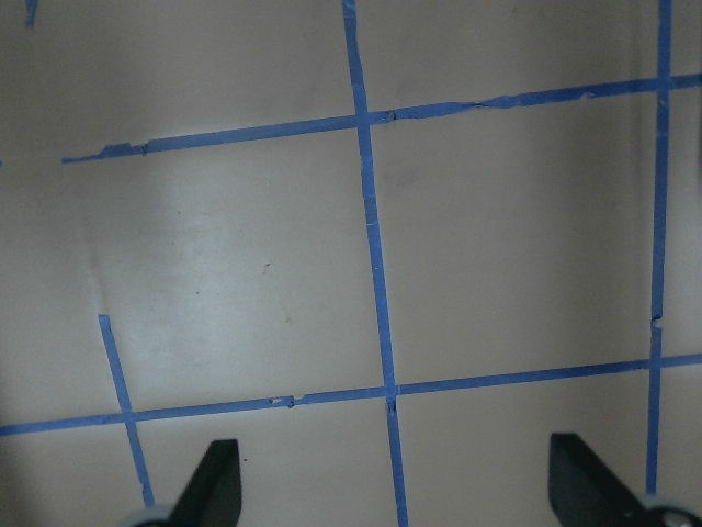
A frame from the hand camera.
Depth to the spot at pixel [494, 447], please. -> 47.9 cm.
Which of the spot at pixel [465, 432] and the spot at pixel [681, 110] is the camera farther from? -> The spot at pixel [465, 432].
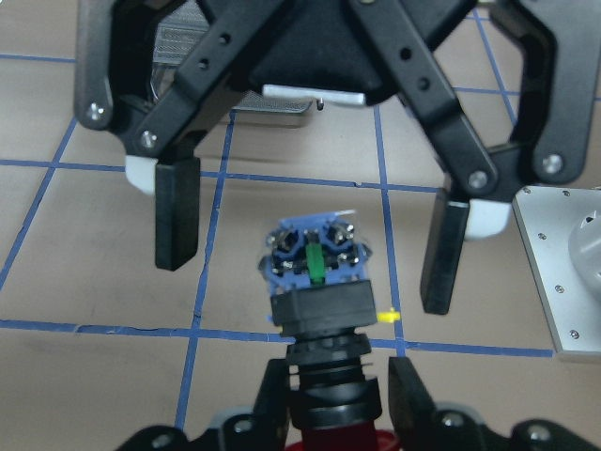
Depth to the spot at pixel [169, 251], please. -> 15.2 cm.
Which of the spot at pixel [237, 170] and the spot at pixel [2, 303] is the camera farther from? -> The spot at pixel [237, 170].
